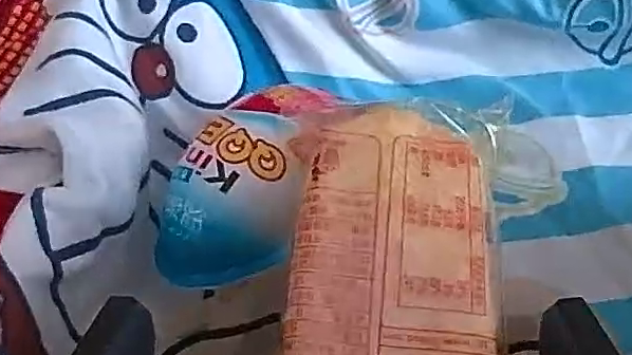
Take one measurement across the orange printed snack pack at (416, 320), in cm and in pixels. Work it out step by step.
Physical size: about 3.7 cm
Edges: (287, 305), (499, 330)
Size in pixels = sqrt((499 - 287)^2 + (330 - 305)^2) = 213 px
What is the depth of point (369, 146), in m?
0.133
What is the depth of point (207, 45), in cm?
20.4
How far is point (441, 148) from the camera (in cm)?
13.6
